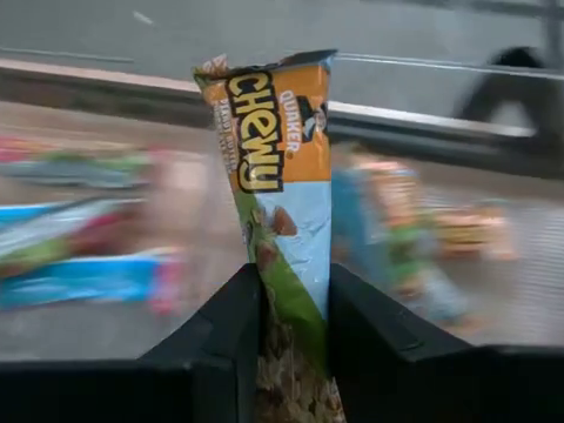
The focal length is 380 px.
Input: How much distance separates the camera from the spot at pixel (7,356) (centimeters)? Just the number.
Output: 23.1
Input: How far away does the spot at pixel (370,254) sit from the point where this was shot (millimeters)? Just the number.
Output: 254
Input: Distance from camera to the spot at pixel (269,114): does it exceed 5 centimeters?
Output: Yes.
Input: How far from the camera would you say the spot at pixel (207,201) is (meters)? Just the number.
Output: 0.278
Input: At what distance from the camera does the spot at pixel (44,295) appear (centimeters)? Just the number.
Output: 24.6
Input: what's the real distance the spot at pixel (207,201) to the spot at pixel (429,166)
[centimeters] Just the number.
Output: 16.6
